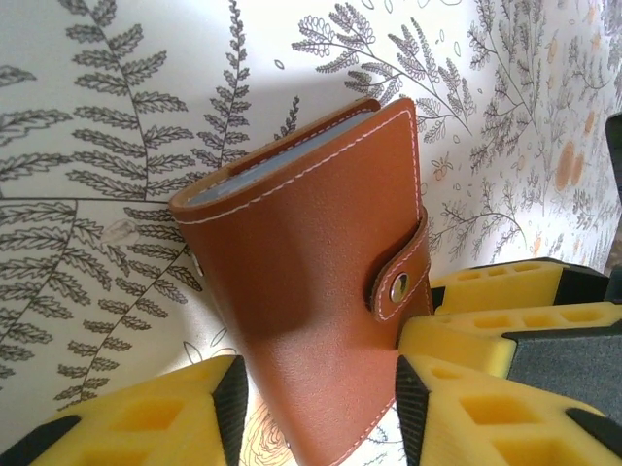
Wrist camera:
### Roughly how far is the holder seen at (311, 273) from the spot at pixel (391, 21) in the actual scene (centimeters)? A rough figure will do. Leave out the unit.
9

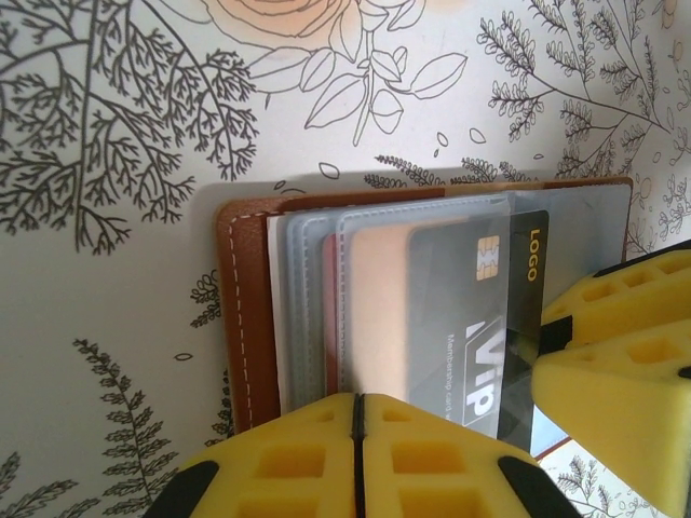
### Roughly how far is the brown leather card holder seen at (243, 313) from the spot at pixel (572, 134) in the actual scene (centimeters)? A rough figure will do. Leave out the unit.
12

